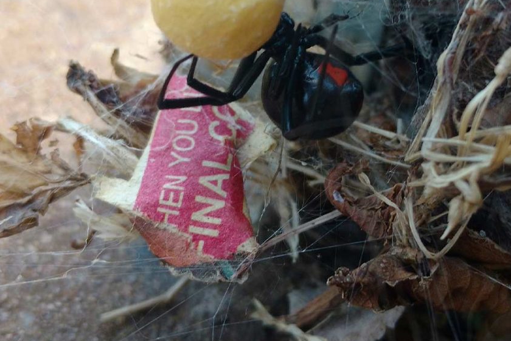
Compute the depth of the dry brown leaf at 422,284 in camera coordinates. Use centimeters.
Approx. 7.9 centimeters.
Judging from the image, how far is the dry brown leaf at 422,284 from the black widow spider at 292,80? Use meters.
Approx. 0.027 meters.
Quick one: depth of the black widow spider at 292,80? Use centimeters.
Approx. 9.5 centimeters.
